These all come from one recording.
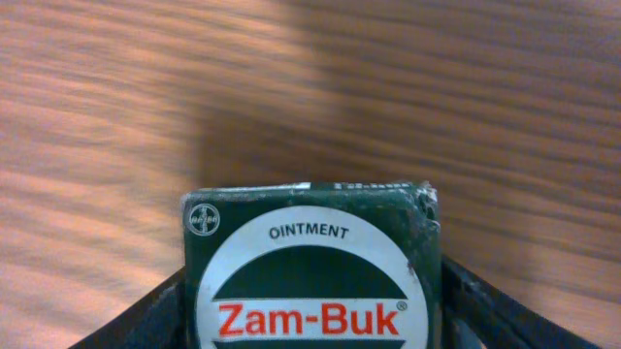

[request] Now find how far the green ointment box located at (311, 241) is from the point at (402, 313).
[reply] approximately 26 millimetres
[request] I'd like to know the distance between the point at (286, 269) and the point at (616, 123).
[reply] approximately 111 millimetres
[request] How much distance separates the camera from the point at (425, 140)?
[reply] approximately 101 millimetres
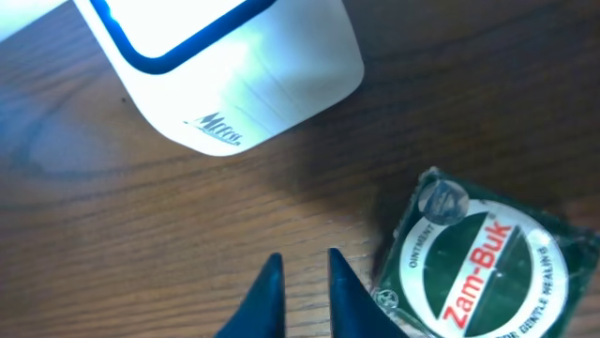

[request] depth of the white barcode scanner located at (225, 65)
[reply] approximately 108 millimetres
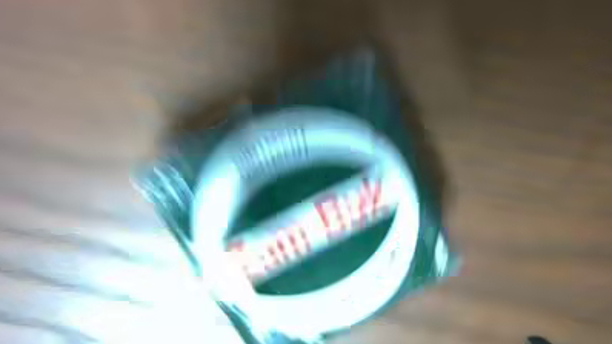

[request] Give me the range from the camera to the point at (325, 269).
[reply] approximately 118 millimetres
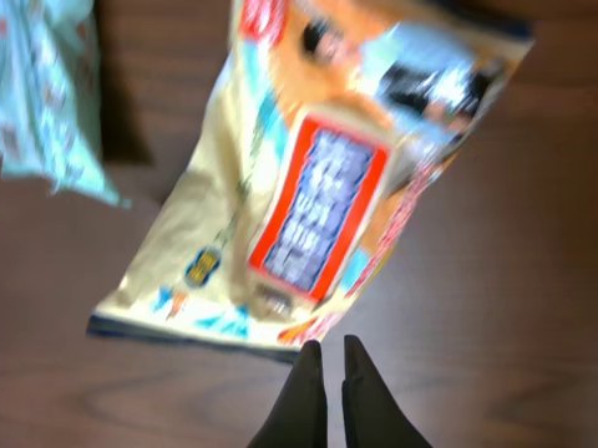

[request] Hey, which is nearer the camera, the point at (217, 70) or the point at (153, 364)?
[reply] the point at (217, 70)
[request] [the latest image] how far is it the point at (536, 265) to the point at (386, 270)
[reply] approximately 89 millimetres
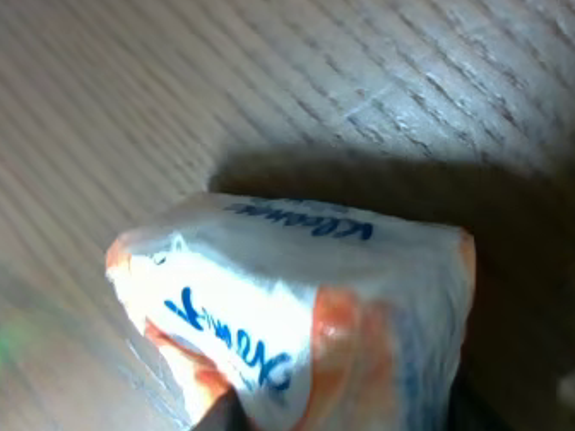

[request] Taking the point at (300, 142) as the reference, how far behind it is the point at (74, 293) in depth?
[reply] approximately 58 millimetres
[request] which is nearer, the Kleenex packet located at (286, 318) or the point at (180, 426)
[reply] the Kleenex packet located at (286, 318)
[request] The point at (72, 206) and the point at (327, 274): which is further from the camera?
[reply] the point at (72, 206)
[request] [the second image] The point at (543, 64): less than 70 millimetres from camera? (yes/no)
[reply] no
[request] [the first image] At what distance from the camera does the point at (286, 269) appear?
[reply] approximately 71 millimetres
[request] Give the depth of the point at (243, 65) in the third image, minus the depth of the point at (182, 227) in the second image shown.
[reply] -38 millimetres
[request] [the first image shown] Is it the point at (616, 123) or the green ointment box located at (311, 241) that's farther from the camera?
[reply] the point at (616, 123)
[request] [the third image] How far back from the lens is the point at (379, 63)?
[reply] approximately 147 millimetres
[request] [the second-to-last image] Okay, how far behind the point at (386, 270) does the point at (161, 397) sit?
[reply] approximately 78 millimetres
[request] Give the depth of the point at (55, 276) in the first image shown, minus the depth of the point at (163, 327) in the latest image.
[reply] 20 millimetres
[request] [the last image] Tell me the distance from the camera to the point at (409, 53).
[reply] approximately 74 millimetres
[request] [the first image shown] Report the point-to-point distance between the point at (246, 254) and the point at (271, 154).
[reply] approximately 41 millimetres
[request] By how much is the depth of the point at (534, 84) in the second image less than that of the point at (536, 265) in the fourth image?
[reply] 98 millimetres
